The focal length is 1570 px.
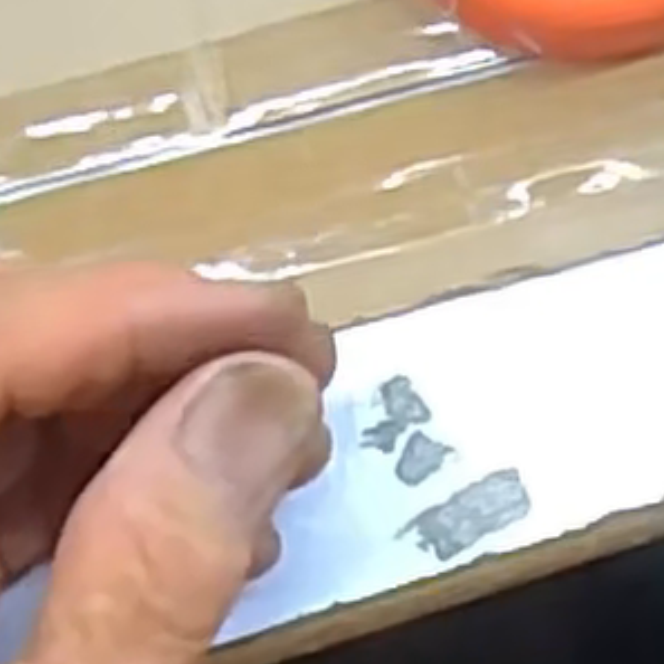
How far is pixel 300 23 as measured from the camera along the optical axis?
27.5 cm

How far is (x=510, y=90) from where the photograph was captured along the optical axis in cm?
26.8

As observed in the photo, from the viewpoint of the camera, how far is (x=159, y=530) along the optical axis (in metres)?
0.196

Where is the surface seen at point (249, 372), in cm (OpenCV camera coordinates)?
(-1.1, 0.5, 20.6)

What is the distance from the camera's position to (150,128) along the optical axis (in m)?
0.270

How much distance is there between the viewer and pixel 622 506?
0.831 ft

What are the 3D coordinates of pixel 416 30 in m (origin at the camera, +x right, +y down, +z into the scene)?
(0.015, -0.053, 0.273)

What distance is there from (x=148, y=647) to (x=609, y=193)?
11.2 cm

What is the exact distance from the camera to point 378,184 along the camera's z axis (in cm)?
26.2

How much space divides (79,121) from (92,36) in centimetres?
1.7

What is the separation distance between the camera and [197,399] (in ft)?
0.674

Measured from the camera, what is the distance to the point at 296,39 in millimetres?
274

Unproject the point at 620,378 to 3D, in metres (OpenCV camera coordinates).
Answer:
(0.048, 0.008, 0.258)

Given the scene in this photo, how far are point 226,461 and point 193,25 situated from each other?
0.102m

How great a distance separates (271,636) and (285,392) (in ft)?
0.196

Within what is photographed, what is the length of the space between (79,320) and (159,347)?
1.2cm

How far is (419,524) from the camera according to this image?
25.4 centimetres

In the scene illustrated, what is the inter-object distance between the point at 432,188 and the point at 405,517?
0.054m
